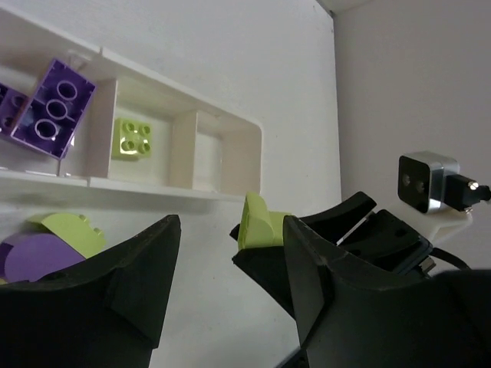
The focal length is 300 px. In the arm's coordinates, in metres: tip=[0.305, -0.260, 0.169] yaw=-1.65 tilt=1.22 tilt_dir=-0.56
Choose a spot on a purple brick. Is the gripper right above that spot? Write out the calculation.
Purple brick: at (47, 124)
Going straight down, the gripper lands at: (85, 219)
Error right in the image ≈ -0.046 m
Error up in the image ≈ 0.064 m
Image right, in the arm's axes = (cos(yaw), sin(yaw)) = (cos(-1.65), sin(-1.65)) = (-0.079, -0.997)
Image up, in the arm's axes = (-sin(yaw), cos(yaw)) = (0.997, -0.079)
Move = error right · image right + error up · image up = -0.046 · (-0.079, -0.997) + 0.064 · (0.997, -0.079) = (0.067, 0.041) m
Goal = tip + move = (0.305, -0.260) + (0.067, 0.041) = (0.372, -0.219) m
Distance to move = √(0.067² + 0.041²) = 0.079 m
Lined up (within 0.02 m)? 0.079 ≥ 0.02, so no
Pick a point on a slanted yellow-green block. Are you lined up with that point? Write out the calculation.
Slanted yellow-green block: at (72, 228)
Going straight down, the gripper lands at: (85, 219)
Error right in the image ≈ -0.023 m
Error up in the image ≈ -0.006 m
Image right, in the arm's axes = (cos(yaw), sin(yaw)) = (cos(-1.65), sin(-1.65)) = (-0.079, -0.997)
Image up, in the arm's axes = (-sin(yaw), cos(yaw)) = (0.997, -0.079)
Move = error right · image right + error up · image up = -0.023 · (-0.079, -0.997) + (-0.006) · (0.997, -0.079) = (-0.004, 0.023) m
Goal = tip + move = (0.305, -0.260) + (-0.004, 0.023) = (0.301, -0.237) m
Distance to move = √((-0.004)² + 0.023²) = 0.023 m
Lined up (within 0.02 m)? 0.023 ≥ 0.02, so no
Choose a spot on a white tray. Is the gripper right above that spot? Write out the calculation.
White tray: at (207, 149)
Going straight down, the gripper lands at: (85, 219)
Error right in the image ≈ 0.138 m
Error up in the image ≈ 0.083 m
Image right, in the arm's axes = (cos(yaw), sin(yaw)) = (cos(-1.65), sin(-1.65)) = (-0.079, -0.997)
Image up, in the arm's axes = (-sin(yaw), cos(yaw)) = (0.997, -0.079)
Move = error right · image right + error up · image up = 0.138 · (-0.079, -0.997) + 0.083 · (0.997, -0.079) = (0.072, -0.144) m
Goal = tip + move = (0.305, -0.260) + (0.072, -0.144) = (0.377, -0.404) m
Distance to move = √(0.072² + (-0.144)²) = 0.161 m
Lined up (within 0.02 m)? 0.161 ≥ 0.02, so no
